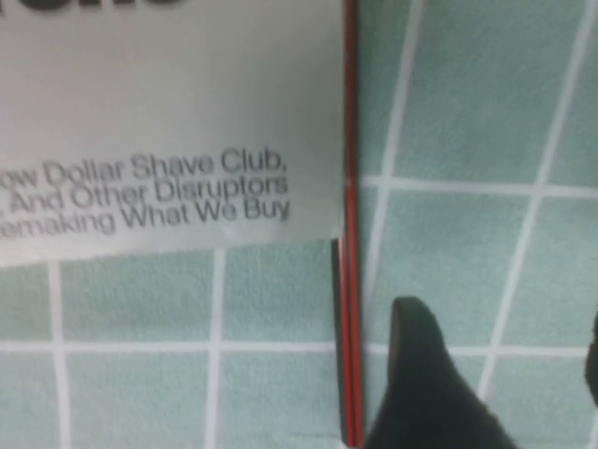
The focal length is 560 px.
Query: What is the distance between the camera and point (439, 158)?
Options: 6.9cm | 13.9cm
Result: 13.9cm
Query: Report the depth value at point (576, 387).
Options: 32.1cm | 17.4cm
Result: 17.4cm
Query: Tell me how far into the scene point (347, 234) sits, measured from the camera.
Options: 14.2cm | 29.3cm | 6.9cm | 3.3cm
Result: 14.2cm
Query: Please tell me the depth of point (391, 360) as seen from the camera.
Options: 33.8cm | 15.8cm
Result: 15.8cm
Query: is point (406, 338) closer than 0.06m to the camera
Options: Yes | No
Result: No
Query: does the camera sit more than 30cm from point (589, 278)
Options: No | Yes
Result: No
